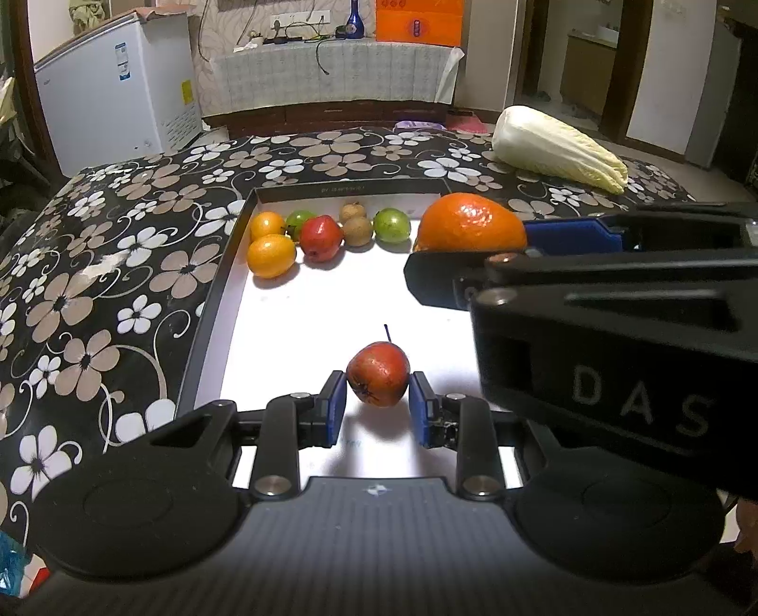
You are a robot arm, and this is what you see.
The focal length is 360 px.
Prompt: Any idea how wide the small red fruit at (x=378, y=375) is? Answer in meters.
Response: It measures about 0.029 m.

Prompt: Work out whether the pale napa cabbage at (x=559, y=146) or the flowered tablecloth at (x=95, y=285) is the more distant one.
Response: That's the pale napa cabbage.

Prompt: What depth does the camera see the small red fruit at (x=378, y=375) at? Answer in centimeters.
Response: The small red fruit at (x=378, y=375) sits about 14.8 cm away.

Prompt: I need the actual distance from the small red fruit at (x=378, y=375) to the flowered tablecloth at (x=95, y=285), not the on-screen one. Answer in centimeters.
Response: Close to 30.7 cm.

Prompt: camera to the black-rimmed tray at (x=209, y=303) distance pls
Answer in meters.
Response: About 0.200 m.

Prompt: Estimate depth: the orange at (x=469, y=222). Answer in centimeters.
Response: 11.4 cm.

